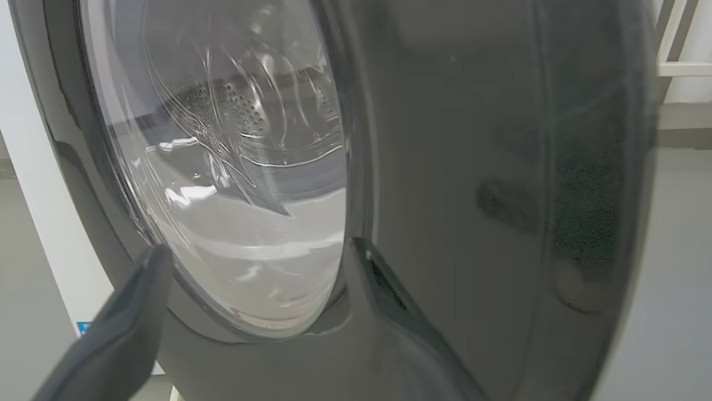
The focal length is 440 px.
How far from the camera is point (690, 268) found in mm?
955

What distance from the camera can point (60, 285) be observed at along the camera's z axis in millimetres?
493

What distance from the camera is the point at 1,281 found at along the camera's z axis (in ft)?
2.49

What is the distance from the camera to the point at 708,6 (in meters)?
1.47

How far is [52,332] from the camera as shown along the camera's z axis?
0.67 metres

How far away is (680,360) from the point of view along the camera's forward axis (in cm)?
74.7

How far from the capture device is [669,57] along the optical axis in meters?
1.55

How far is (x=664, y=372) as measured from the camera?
72.3 cm

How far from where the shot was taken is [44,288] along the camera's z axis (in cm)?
75.4
